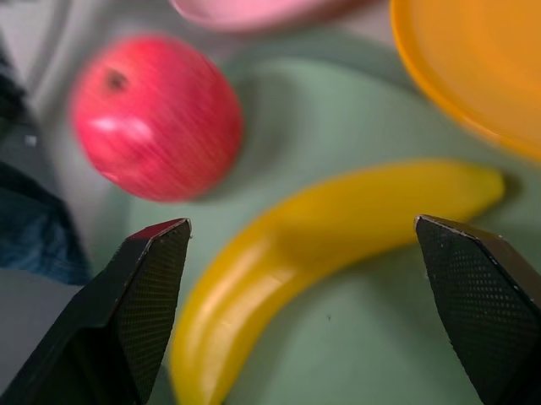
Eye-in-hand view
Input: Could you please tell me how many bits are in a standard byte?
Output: A standard byte has eight bits.
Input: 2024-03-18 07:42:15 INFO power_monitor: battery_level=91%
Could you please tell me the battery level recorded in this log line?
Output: The recorded battery level is 91%.
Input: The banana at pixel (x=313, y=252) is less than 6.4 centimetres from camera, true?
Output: No.
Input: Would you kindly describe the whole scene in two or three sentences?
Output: A shiny yellow banana lies on a pale green surface between two dark gripper fingers, with a round red fruit near it. Parts of a rounded orange item and a pink item are visible along the top edge. Dark blue fabric shows at the left, and much of the background is blurred.
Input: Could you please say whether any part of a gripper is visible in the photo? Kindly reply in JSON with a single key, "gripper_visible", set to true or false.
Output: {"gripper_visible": true}
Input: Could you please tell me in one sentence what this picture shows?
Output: A close-up view from a gripper shows a yellow banana and a round red fruit on a green surface, with parts of an orange item and a pink item at the top.
